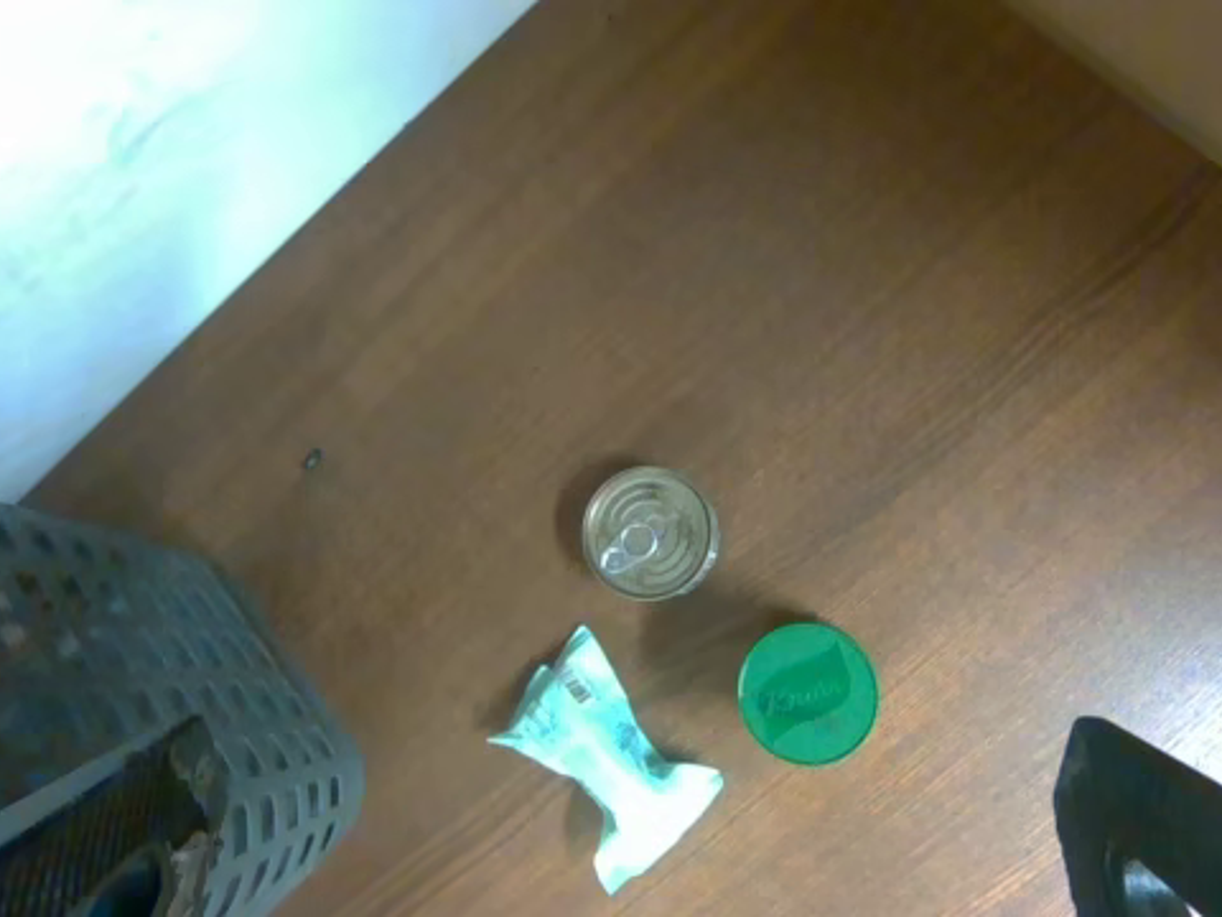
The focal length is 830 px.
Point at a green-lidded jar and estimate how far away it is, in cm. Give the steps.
Pixel: (808, 686)
Edge pixels: (808, 625), (808, 765)
Apparent size = 765 - 625 = 140 px
Physical size ≈ 6.4 cm
Depth = focal length * physical size / apparent size = 830 * 6.4 / 140 = 37.9 cm
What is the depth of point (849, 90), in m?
0.526
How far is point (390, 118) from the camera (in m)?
0.579
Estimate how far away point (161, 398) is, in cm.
59.8
